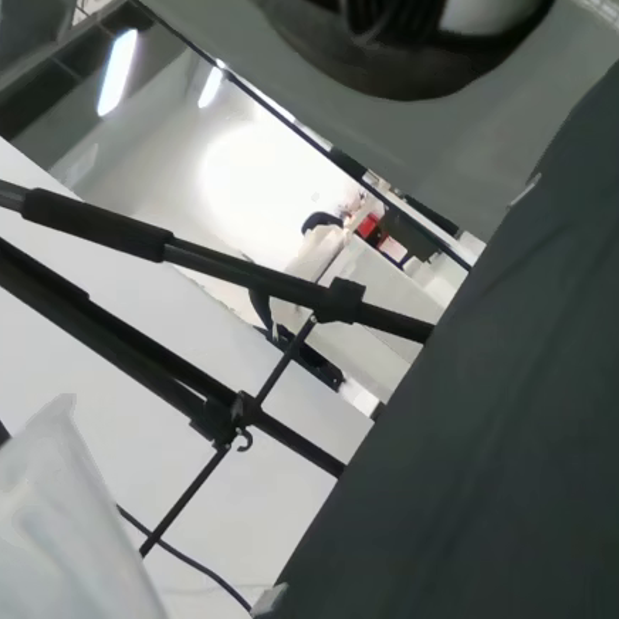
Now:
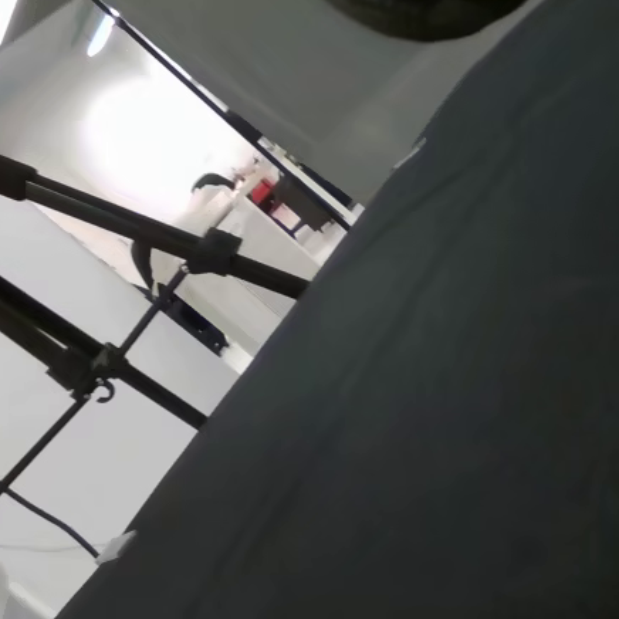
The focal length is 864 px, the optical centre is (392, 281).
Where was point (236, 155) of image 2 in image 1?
[342, 192]
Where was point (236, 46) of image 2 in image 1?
[340, 90]
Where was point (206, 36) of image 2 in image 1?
[312, 83]
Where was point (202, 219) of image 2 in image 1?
[316, 260]
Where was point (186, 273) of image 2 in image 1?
[315, 322]
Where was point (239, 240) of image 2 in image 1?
[362, 288]
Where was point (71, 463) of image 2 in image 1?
[205, 502]
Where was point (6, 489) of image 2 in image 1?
[158, 539]
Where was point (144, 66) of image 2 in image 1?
[251, 112]
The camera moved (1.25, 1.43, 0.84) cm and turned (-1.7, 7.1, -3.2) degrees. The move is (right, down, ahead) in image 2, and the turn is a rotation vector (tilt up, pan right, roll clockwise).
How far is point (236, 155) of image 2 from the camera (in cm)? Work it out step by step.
Match in image 1: (342, 192)
Lens distortion: small
Without the rotation = (342, 192) rotated by (1.7, -7.1, 3.2) degrees = (239, 159)
Disparity in y = 159 - 155 = 4 px, too small to triangulate
Estimated depth ≈ 730.9 cm
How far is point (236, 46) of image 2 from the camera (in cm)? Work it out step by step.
Match in image 1: (340, 90)
Lens distortion: small
Without the rotation = (340, 90) rotated by (1.7, -7.1, 3.2) degrees = (242, 54)
Disparity in y = 54 - 46 = 8 px, too small to triangulate
Estimated depth ≈ 200.8 cm
